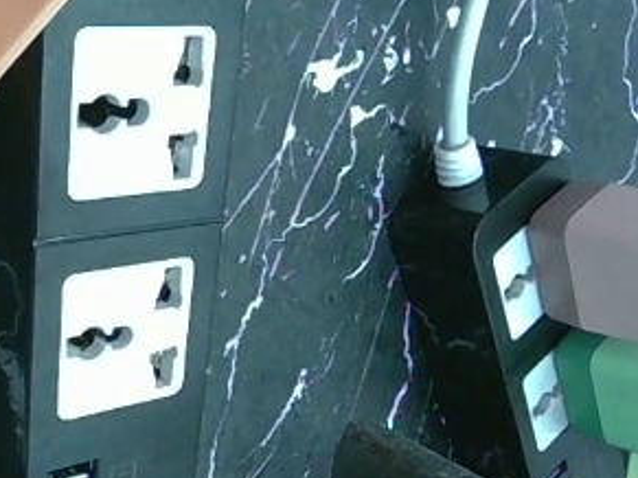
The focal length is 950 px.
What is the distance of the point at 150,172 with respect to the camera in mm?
196

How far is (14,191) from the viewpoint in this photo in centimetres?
18.5

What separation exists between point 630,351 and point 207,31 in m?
0.19

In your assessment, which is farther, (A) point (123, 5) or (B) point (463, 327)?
(B) point (463, 327)

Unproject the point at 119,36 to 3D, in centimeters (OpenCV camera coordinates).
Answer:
(-3.8, -3.9, 18.1)

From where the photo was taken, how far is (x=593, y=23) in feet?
1.23

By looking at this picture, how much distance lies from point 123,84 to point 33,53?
0.065ft

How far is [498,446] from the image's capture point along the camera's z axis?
1.143 ft

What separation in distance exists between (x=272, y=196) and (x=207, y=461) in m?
0.08

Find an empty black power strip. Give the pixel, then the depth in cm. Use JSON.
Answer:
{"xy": [95, 301], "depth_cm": 19.5}

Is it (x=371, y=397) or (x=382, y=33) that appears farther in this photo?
(x=371, y=397)

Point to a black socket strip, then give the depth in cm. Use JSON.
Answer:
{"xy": [487, 323], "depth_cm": 31.4}

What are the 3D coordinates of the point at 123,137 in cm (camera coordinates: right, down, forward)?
(-3.9, -2.1, 18.9)

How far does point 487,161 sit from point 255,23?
97 millimetres

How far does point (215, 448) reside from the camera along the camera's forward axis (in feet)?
0.93

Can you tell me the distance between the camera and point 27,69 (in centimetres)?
17.5

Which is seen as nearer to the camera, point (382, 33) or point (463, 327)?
point (382, 33)

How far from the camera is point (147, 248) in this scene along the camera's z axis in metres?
0.20

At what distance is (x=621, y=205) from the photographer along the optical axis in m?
0.30

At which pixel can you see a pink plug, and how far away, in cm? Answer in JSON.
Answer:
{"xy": [628, 262], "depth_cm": 29.4}
